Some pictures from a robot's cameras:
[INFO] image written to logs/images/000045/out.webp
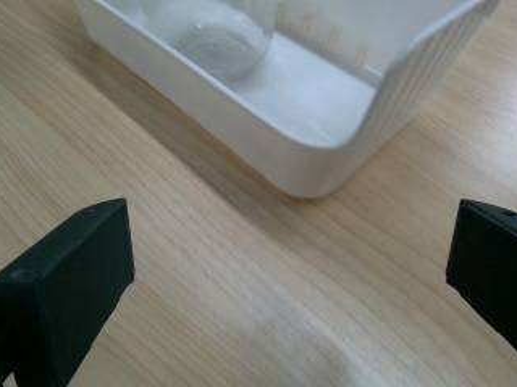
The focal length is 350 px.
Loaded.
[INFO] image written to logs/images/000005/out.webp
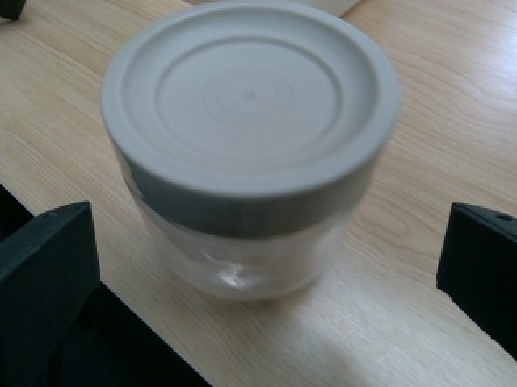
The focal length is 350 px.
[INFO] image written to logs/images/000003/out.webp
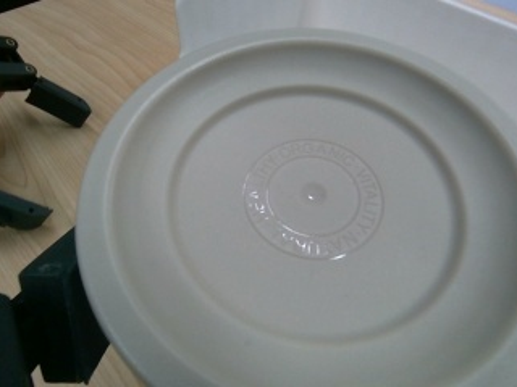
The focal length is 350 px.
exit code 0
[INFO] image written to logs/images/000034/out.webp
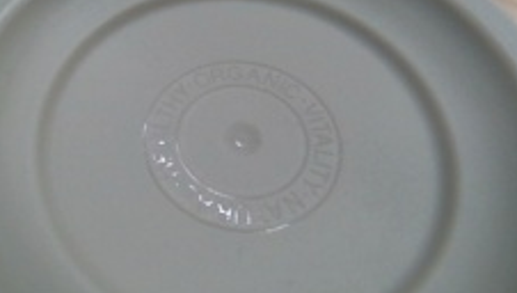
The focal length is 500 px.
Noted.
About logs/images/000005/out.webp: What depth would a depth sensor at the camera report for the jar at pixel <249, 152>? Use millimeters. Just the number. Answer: 87
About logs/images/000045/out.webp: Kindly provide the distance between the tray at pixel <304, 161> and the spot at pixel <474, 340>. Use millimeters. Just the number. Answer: 105
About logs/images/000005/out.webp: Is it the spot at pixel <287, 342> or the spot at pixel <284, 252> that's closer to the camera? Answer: spot at pixel <284, 252>
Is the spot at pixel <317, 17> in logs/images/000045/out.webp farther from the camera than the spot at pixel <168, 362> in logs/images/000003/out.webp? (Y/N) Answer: Y
